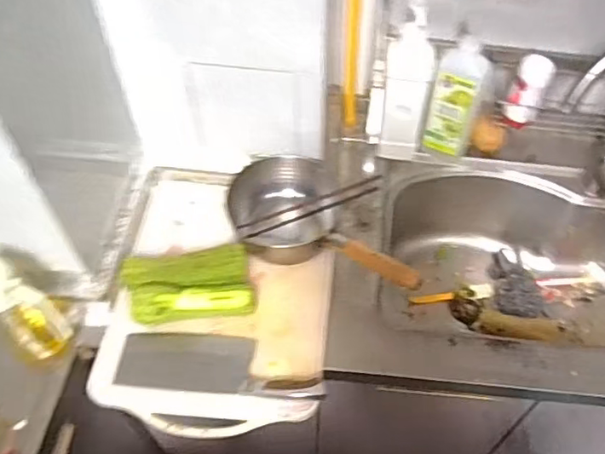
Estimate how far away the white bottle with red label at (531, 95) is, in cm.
93.8
